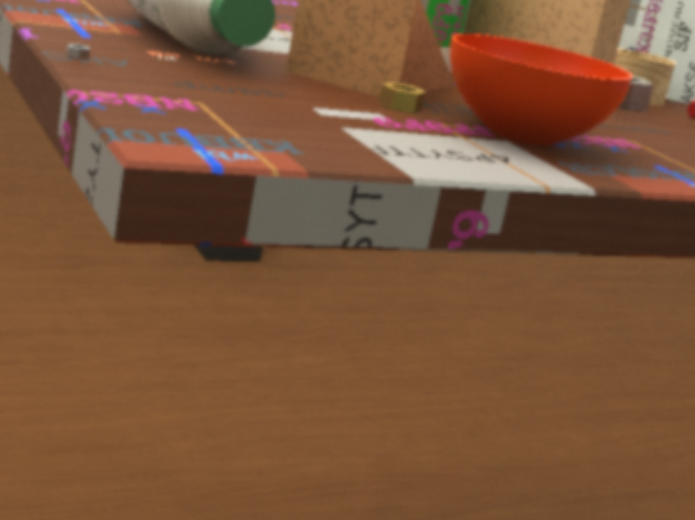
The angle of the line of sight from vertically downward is 71°.
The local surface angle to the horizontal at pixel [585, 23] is 90°.
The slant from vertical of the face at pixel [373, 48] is 0°.
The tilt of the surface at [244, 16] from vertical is 0°.
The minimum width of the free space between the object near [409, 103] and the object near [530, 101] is 0.016 metres.
